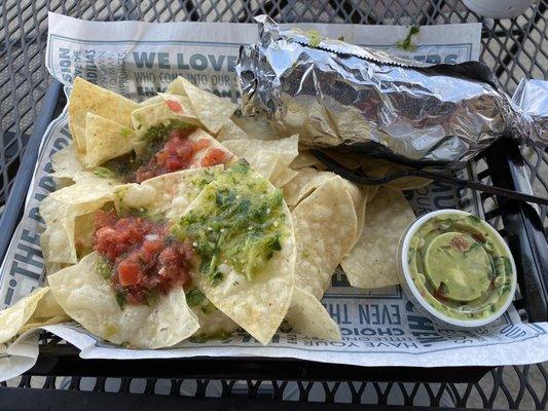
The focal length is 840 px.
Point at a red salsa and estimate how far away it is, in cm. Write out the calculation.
Position in the image: (140, 256)
Edges: (95, 222), (182, 286)
Size in pixels = √((182 - 95)² + (286 - 222)²) = 108 px
Physical size ≈ 6.2 cm
Distance = focal length · physical size / size in pixels = 840 · 6.2 / 108 = 48.2 cm
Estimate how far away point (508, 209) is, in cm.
52.5
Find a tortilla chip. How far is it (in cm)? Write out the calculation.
Position in the image: (257, 288)
Edges: (228, 171), (265, 343)
Size in pixels = √((265 - 228)² + (343 - 171)²) = 176 px
Physical size ≈ 9.7 cm
Distance = focal length · physical size / size in pixels = 840 · 9.7 / 176 = 46.3 cm
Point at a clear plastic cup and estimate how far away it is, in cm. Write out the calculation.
Position in the image: (445, 303)
Edges: (400, 238), (499, 316)
Size in pixels = √((499 - 400)² + (316 - 238)²) = 126 px
Physical size ≈ 7.3 cm
Distance = focal length · physical size / size in pixels = 840 · 7.3 / 126 = 48.7 cm
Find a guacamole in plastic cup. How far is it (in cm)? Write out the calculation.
Position in the image: (457, 268)
Edges: (410, 225), (504, 311)
Size in pixels = √((504 - 410)² + (311 - 225)²) = 127 px
Physical size ≈ 7.5 cm
Distance = focal length · physical size / size in pixels = 840 · 7.5 / 127 = 49.6 cm
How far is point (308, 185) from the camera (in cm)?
52.6
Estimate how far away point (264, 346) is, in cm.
46.2
